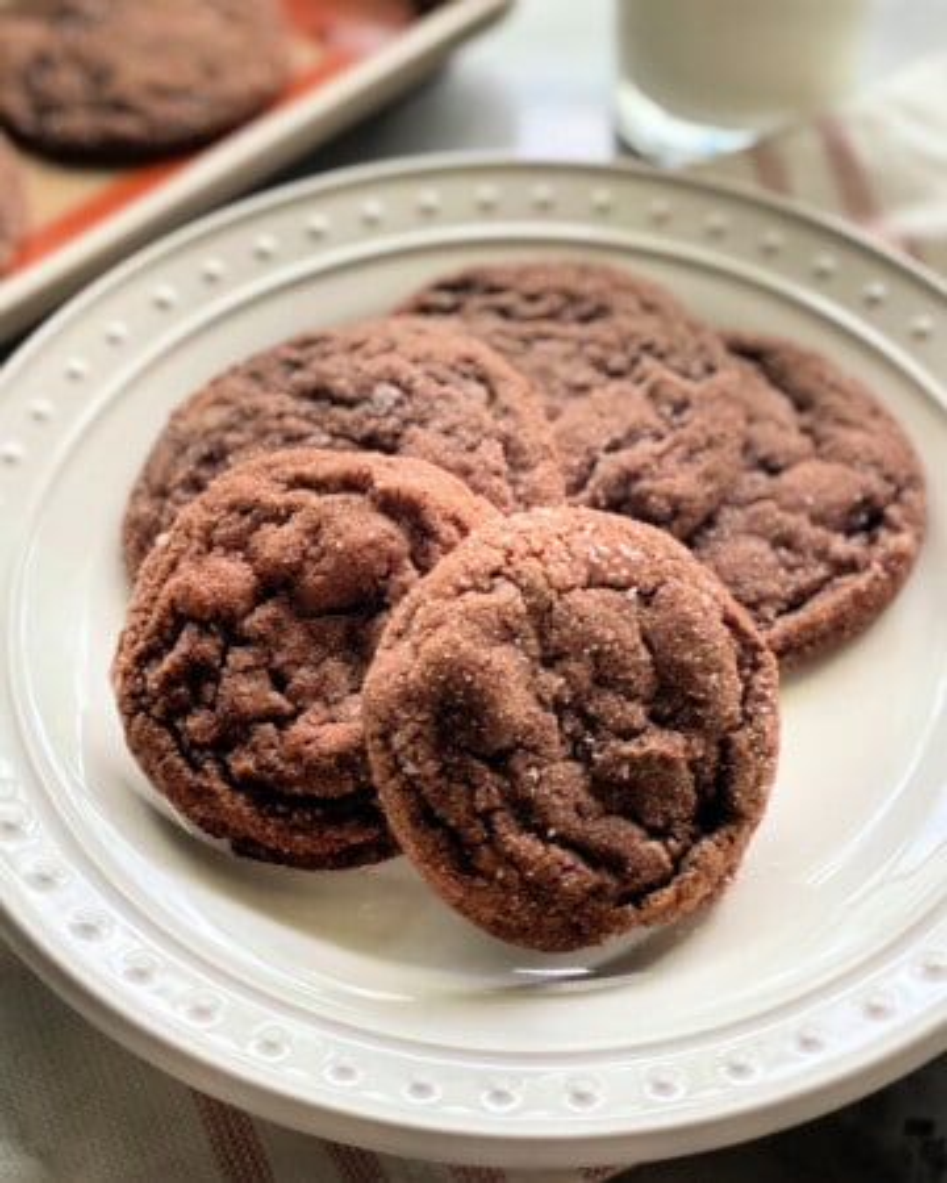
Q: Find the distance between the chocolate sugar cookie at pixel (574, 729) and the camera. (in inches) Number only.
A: 19.8
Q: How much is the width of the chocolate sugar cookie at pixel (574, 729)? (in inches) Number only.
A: 3.1
